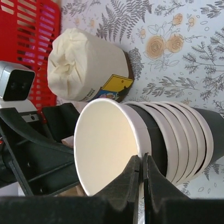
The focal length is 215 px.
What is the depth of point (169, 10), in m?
0.36
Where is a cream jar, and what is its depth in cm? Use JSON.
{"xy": [86, 65], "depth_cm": 32.7}
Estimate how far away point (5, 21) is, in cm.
44.5
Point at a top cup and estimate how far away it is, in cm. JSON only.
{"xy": [105, 147], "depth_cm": 20.6}
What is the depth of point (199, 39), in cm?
32.9
